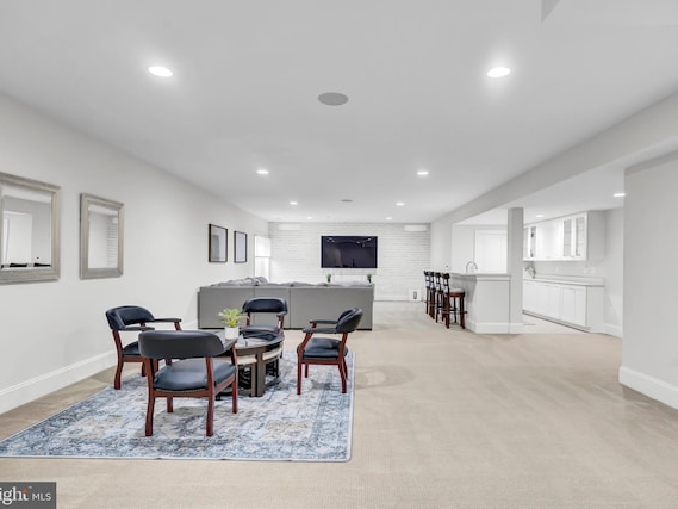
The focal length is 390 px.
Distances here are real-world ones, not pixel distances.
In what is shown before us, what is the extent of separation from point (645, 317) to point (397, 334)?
357 cm

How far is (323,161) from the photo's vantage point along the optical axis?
4.93m

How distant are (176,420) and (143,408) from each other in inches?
16.8

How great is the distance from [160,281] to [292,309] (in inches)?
86.1

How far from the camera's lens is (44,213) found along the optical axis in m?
3.55

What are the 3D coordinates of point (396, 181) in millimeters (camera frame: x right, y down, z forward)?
(892, -1124, 6046)

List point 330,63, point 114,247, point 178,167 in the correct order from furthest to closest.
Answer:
1. point 178,167
2. point 114,247
3. point 330,63

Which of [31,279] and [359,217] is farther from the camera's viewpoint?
[359,217]

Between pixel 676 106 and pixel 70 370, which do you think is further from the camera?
pixel 70 370

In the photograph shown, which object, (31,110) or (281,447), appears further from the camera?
(31,110)

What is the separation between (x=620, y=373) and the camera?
12.7 ft

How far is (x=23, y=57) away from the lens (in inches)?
101

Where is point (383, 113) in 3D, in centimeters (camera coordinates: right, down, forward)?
(38, -119, 331)

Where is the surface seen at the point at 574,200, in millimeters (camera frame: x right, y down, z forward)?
(3582, -812, 5811)

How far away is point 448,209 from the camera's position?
29.7ft

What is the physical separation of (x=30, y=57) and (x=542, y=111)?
12.0 feet

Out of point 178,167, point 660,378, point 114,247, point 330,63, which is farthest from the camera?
point 178,167

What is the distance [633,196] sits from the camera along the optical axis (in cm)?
369

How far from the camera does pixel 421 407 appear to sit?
3.24 meters

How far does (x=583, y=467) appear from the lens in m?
2.26

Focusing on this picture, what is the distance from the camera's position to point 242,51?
2.39 meters

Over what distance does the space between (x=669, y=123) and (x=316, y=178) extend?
418 cm

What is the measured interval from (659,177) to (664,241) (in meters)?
0.58
